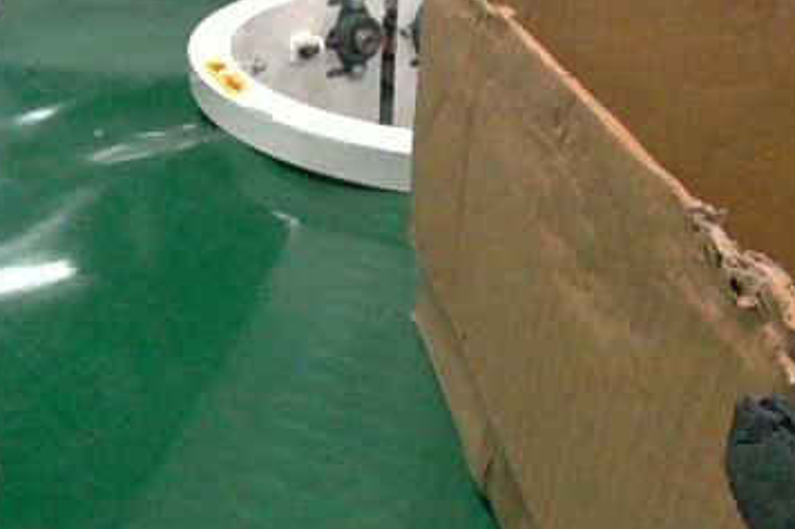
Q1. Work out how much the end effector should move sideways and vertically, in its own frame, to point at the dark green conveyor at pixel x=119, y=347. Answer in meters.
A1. 0.102 meters to the left, then 0.239 meters down

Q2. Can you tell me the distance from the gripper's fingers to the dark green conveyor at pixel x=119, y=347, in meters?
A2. 0.417 meters

